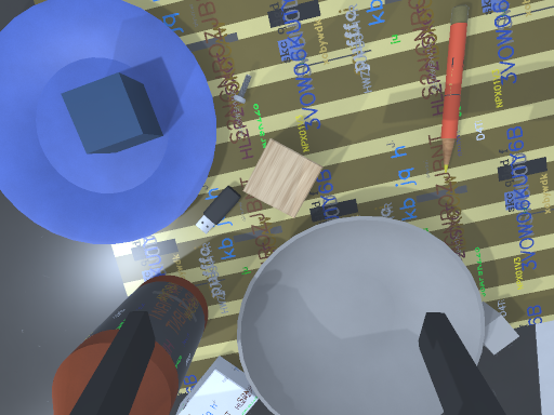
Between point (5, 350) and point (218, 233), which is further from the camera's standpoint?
point (5, 350)

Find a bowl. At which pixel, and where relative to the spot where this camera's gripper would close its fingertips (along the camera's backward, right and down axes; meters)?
[353, 319], offset (-0.192, 0.064, 0.060)

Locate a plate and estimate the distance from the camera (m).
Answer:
[52, 144], 0.280 m

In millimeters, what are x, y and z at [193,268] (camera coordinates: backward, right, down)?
(-301, -73, 53)

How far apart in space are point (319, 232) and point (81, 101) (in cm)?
19.0

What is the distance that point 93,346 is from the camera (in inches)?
7.72

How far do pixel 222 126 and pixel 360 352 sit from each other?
0.756 ft

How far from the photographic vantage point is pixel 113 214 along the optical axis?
28.3cm

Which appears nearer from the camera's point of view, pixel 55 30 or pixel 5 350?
pixel 55 30

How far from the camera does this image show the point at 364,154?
28.3 cm

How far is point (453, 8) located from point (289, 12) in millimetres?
122

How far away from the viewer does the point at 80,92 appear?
23.2cm

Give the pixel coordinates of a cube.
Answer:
(282, 178)

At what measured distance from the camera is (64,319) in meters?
0.311

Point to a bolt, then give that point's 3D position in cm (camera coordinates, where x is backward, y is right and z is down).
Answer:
[242, 90], at (-26.9, -2.6, -9.1)

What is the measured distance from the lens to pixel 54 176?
28.3cm

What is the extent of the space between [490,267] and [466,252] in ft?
0.084

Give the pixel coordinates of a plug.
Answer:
(219, 209)

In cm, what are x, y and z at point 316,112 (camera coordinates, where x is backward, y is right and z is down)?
(-27.8, 3.2, -7.6)

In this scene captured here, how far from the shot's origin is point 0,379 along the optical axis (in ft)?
1.054

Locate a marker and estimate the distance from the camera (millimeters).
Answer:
(453, 80), 262 millimeters

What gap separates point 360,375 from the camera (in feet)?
1.012

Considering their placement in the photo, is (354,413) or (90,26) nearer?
(90,26)
